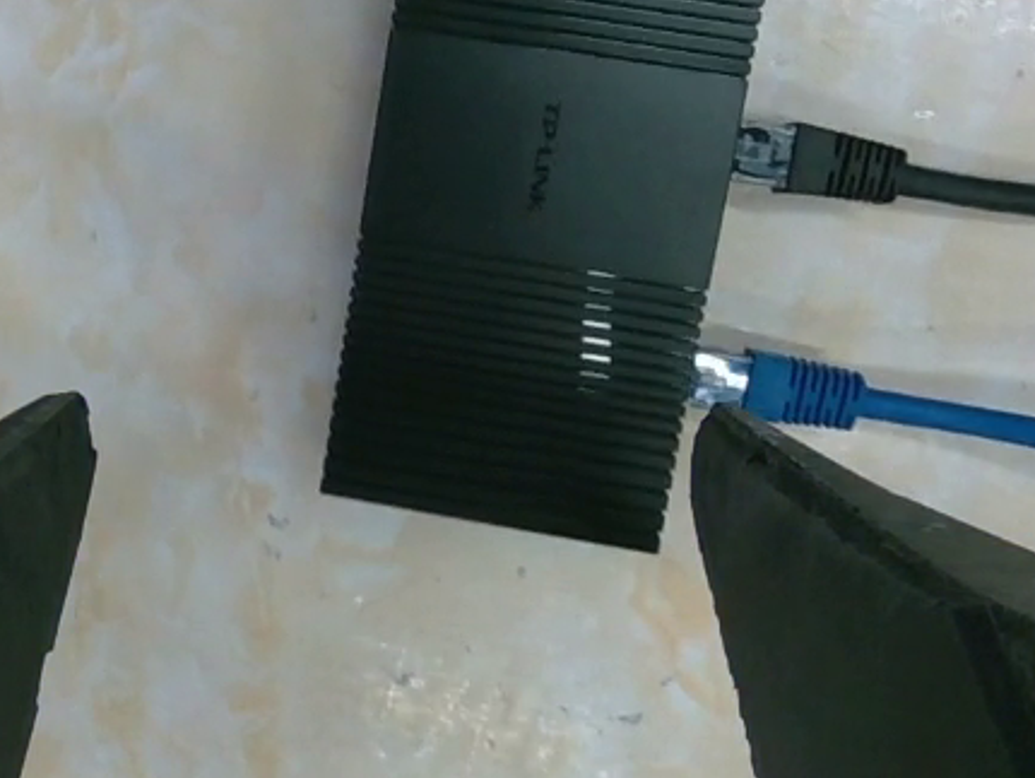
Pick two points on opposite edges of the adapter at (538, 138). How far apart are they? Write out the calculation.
Physical size ≈ 6.4 cm
Opposite edges: (379, 112), (730, 170)
Size in the image = √((730 − 379)² + (170 − 112)²) = 356 px
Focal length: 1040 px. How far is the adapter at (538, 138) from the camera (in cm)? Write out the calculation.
Depth = focal length × physical size / size in the image = 1040 × 6.4 / 356 = 18.7 cm
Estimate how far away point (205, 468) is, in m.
0.23
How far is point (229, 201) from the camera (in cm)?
22.3
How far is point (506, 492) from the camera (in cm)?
19.5
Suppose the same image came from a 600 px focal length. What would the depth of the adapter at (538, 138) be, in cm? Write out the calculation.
Depth = focal length × physical size / size in the image = 600 × 6.4 / 356 = 10.8 cm
